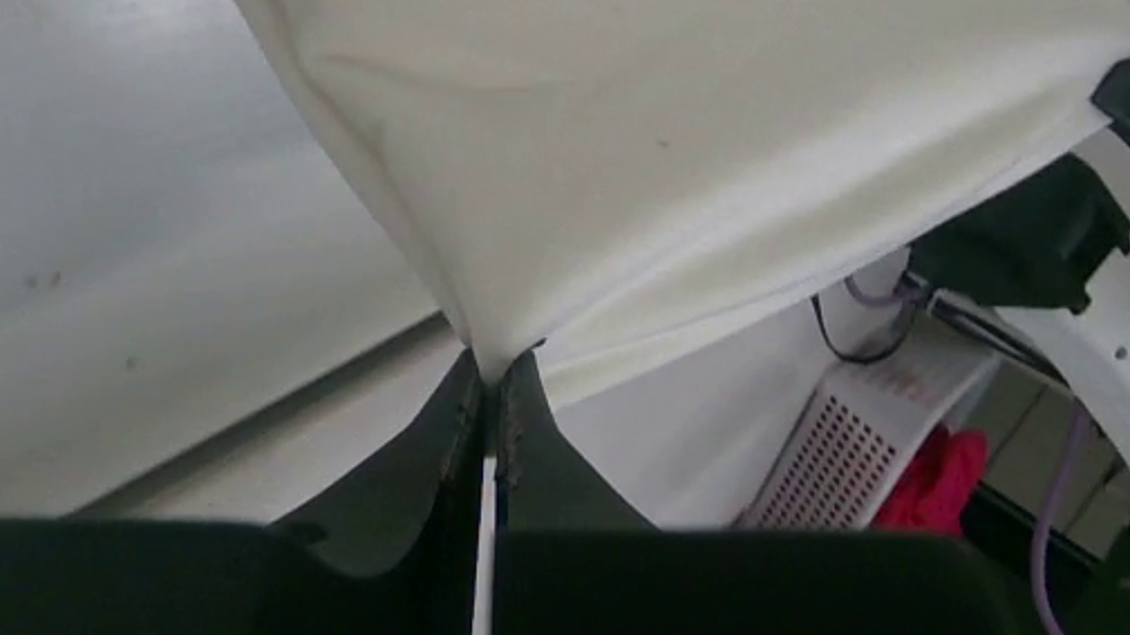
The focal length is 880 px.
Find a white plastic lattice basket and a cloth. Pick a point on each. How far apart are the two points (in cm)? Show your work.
White plastic lattice basket: pixel (871, 414), depth ≈ 71.9 cm
Cloth: pixel (656, 12), depth ≈ 18.2 cm
Gap in the image plane ≈ 31.0 cm
Depth gap = 71.9 − 18.2 = 53.7 cm
Distance = √(gap in the image plane² + depth gap²) = √(31.0² + 53.7²) = 62.0 cm
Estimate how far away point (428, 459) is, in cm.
9.5
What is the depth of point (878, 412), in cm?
72.1
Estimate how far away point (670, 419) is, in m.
0.565
